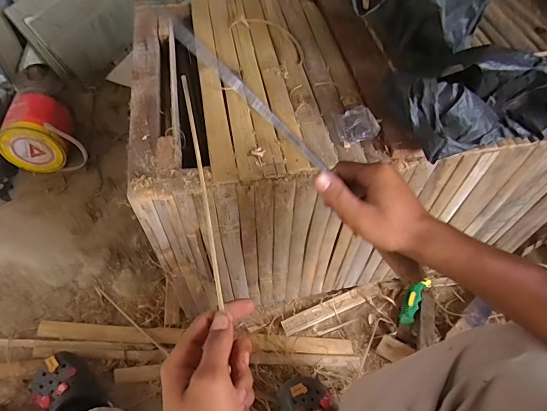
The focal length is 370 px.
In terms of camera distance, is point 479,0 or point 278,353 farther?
point 278,353

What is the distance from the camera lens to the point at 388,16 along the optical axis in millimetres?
564

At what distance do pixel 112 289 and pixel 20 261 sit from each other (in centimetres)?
23.9

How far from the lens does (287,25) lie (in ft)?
2.315

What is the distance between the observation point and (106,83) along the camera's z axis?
127.7cm

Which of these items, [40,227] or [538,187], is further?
[40,227]

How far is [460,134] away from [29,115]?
96.8cm

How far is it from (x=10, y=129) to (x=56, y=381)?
24.27 inches

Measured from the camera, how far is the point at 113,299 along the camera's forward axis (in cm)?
81.9

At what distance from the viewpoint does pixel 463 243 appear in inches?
13.86

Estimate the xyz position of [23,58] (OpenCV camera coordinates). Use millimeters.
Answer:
(-757, -435, 1164)

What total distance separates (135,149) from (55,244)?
527 mm

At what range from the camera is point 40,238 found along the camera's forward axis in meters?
0.893

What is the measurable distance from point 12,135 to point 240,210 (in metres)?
0.739

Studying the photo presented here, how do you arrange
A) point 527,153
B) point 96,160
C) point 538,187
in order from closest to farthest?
point 527,153
point 538,187
point 96,160

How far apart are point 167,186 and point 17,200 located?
0.701m

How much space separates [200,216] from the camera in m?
0.524

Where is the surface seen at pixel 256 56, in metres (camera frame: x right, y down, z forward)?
(-0.028, -0.243, 0.642)

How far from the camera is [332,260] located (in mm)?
717

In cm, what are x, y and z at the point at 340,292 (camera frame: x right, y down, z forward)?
(15.3, 20.2, 83.5)

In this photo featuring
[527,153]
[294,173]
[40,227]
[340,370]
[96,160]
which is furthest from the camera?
[96,160]

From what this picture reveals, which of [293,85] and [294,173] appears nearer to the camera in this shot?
[294,173]

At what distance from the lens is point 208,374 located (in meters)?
0.241
